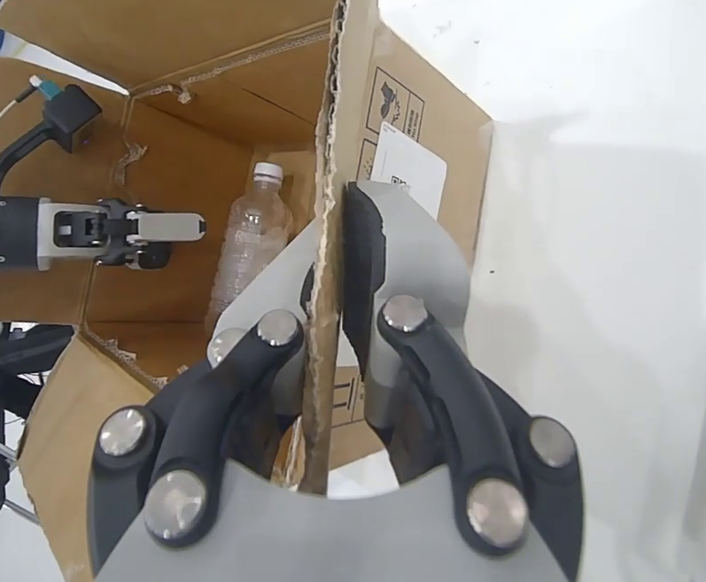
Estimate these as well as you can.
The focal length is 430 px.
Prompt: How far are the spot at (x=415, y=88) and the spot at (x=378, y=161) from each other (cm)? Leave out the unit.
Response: 4.9

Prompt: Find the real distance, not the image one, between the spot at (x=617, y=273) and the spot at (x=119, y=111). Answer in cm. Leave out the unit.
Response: 44.0

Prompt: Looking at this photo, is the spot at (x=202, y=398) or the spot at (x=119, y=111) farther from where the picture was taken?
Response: spot at (x=119, y=111)

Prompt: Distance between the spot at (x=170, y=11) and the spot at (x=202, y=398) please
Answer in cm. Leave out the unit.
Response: 26.4

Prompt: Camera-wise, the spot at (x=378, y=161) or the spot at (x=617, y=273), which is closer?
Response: spot at (x=378, y=161)

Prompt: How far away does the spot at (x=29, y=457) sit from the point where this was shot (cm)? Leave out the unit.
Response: 36.7

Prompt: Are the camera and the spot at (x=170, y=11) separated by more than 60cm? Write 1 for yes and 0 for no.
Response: 0

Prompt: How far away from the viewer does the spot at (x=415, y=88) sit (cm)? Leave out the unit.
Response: 21.3

